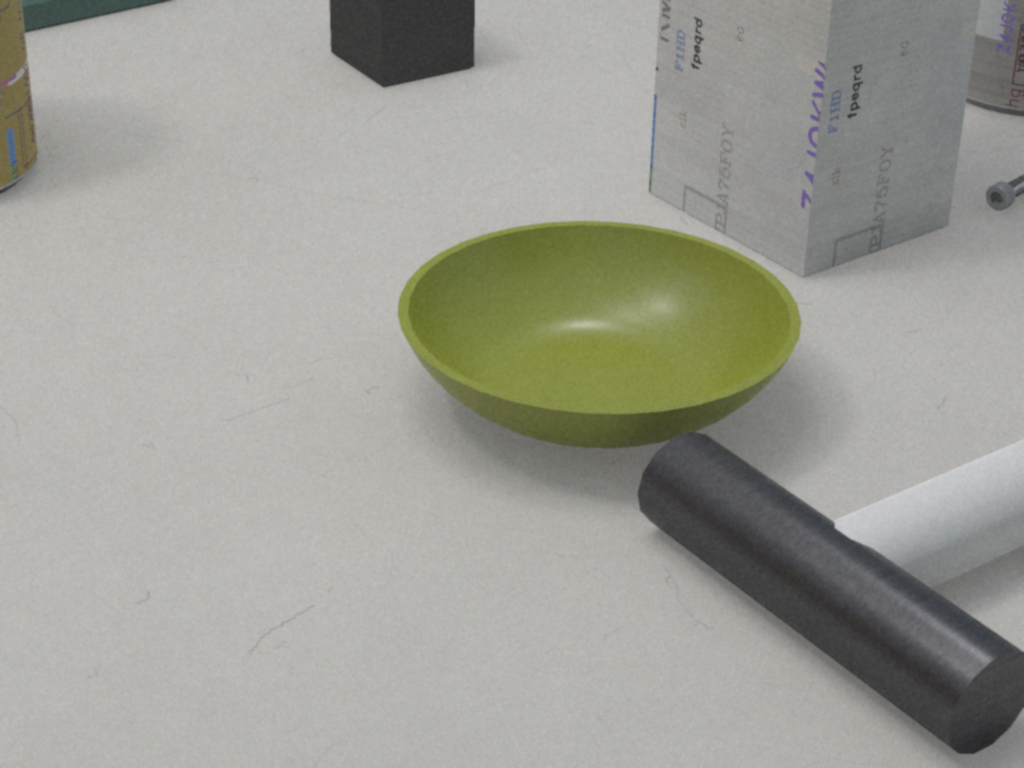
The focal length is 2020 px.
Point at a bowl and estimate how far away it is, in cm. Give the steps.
Pixel: (598, 330)
Edges: (404, 334), (799, 334)
Size in pixels = 799 - 404 = 395 px
Physical size ~ 11.0 cm
Distance from the camera = focal length * physical size / size in pixels = 2020 * 11.0 / 395 = 56.3 cm
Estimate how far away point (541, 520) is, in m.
0.533
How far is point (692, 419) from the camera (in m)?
0.535
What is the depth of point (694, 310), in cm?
60.8
